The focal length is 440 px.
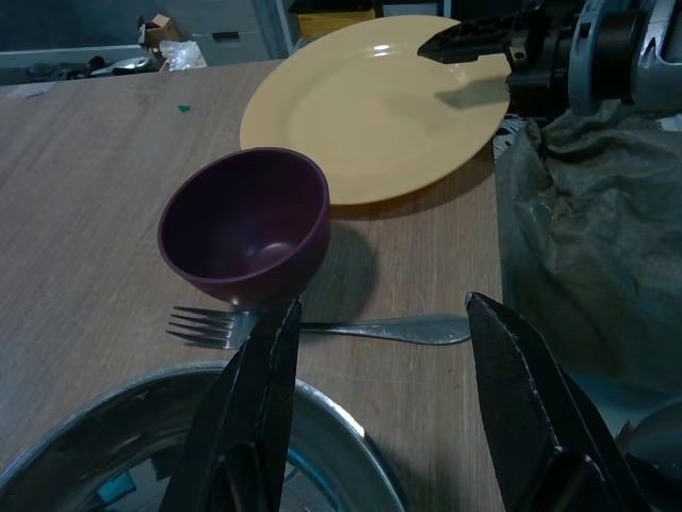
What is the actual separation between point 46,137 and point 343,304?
1.292 ft

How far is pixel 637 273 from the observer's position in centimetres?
59.3

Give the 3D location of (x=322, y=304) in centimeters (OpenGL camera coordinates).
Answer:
(-1.6, -3.1, -26.8)

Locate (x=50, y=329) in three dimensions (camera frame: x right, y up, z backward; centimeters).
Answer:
(-20.0, -5.1, -28.8)

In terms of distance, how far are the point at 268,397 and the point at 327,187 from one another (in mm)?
185

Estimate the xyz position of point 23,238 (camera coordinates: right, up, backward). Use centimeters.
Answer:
(-26.8, 1.2, -35.5)

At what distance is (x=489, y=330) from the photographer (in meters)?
0.092

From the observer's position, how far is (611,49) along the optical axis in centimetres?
24.6

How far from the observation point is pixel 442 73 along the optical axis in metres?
0.367

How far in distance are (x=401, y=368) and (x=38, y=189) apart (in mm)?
372

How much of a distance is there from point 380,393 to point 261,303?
0.265 feet

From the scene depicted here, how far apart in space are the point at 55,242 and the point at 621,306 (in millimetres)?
698

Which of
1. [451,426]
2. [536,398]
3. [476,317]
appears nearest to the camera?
[536,398]

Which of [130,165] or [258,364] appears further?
[130,165]

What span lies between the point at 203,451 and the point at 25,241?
37.8 cm

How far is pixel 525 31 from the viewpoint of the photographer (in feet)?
0.891

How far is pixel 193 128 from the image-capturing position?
1.321ft

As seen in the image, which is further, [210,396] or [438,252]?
[438,252]

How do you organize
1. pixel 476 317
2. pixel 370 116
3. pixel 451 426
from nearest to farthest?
1. pixel 476 317
2. pixel 451 426
3. pixel 370 116

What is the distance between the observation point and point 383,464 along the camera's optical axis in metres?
0.144

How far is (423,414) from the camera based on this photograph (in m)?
0.217

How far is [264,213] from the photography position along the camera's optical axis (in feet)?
0.937

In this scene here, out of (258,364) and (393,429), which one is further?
(393,429)
